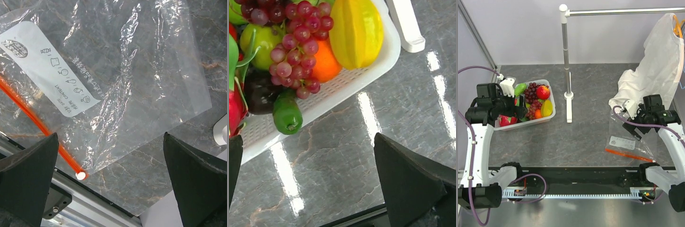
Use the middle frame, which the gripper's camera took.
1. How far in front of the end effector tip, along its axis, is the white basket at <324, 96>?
12.5 centimetres
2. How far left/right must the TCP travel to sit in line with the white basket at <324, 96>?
right by 2.1 centimetres
